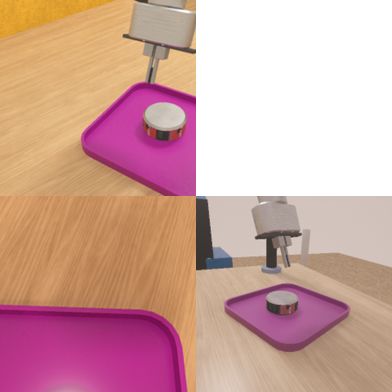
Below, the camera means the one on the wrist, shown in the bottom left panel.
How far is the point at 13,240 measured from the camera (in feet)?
1.122

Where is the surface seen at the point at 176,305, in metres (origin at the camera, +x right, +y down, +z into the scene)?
(0.092, 0.014, 0.323)

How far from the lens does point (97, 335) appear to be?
295mm

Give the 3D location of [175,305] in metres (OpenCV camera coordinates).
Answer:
(0.091, 0.014, 0.322)

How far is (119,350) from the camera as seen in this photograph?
29.0 cm

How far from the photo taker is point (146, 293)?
32.6 cm

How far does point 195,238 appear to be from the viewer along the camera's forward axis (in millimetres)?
366

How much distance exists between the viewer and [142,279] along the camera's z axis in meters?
0.334

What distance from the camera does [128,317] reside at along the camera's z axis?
0.302 metres

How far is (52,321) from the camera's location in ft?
0.977

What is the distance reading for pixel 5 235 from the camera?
0.345 m
